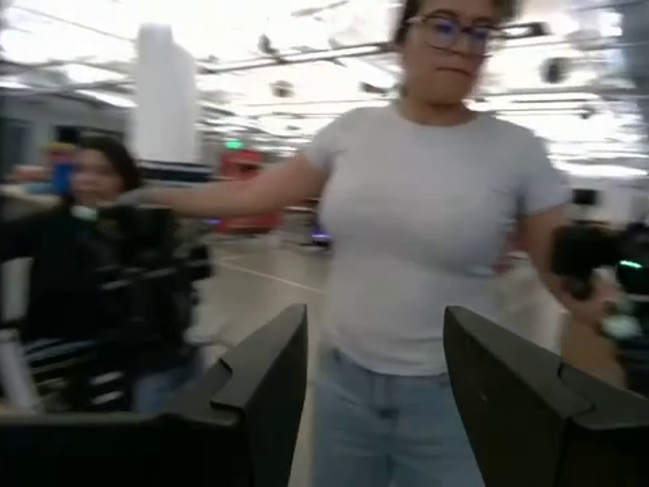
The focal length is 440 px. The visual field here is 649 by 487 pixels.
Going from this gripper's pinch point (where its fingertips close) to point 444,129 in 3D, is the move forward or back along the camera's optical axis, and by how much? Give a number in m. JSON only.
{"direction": "forward", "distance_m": 0.544}

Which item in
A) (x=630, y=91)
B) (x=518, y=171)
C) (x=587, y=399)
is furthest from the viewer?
(x=630, y=91)

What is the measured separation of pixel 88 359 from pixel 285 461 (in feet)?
2.85

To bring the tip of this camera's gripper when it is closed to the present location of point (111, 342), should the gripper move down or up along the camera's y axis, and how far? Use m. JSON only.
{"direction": "down", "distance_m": 0.178}

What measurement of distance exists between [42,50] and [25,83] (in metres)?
0.37

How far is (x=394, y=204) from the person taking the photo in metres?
0.66

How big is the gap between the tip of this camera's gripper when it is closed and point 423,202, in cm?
56.0

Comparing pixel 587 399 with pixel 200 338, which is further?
pixel 200 338

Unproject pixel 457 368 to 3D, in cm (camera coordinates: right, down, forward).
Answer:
(2.9, 2.8, 9.5)

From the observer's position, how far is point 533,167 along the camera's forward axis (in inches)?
24.86

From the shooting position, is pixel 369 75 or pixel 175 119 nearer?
pixel 175 119

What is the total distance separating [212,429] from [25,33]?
5587mm

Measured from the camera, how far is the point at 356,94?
4878 mm

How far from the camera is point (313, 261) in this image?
5.86m

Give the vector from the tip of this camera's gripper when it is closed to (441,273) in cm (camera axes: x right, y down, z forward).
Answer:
(17.0, 2.8, 57.1)

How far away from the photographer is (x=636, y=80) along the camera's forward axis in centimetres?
413.6

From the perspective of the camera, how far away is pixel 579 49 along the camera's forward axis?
4.06 m

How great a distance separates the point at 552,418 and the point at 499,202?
2.041 ft

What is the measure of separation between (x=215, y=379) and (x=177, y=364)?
56.71 inches

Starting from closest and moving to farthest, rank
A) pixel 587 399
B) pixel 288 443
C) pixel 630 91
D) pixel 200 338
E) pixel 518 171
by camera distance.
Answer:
pixel 587 399
pixel 288 443
pixel 518 171
pixel 200 338
pixel 630 91

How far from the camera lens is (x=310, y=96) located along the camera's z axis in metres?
4.87

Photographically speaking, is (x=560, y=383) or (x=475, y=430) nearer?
(x=560, y=383)

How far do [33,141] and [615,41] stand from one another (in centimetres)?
555.2

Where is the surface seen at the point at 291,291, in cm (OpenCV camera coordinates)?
(-34.1, 50.1, 458.8)

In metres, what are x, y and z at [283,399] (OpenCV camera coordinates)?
(-0.007, 0.028, 0.078)

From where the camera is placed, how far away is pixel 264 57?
186.85 inches

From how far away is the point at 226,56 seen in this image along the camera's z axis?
474.8 cm
